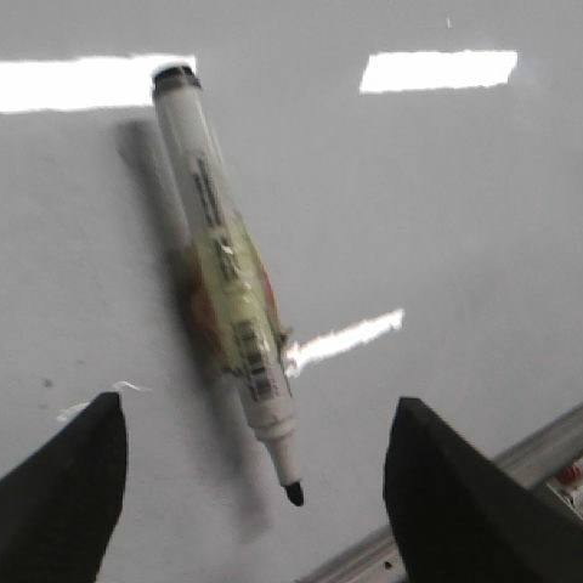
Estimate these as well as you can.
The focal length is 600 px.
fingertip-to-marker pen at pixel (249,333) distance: 57 millimeters
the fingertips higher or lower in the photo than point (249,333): lower
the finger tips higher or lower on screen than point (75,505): higher
